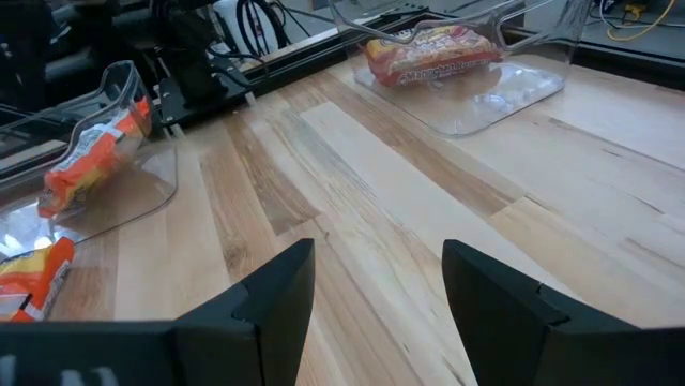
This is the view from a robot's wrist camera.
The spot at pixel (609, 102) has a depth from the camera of 321 millimeters.
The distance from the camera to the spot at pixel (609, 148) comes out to 276 millimeters.
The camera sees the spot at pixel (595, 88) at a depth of 342 millimeters.
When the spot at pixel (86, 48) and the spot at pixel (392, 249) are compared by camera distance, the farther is the spot at pixel (86, 48).
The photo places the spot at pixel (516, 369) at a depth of 70 millimeters.
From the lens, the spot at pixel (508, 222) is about 244 millimeters away.
